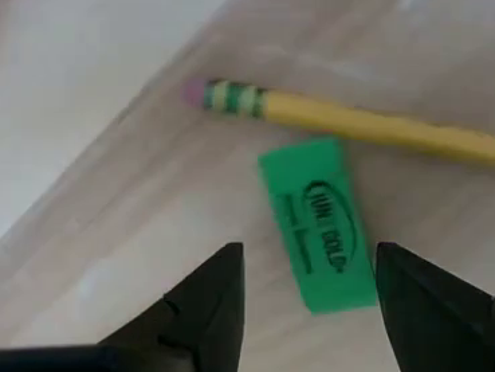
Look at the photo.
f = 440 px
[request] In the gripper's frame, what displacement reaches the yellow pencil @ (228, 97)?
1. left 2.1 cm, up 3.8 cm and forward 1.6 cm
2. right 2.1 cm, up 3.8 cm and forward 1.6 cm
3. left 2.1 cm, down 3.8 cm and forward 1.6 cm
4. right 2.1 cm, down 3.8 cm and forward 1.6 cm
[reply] 1.
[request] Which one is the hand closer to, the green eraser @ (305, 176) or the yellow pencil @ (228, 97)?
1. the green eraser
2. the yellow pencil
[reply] 1.
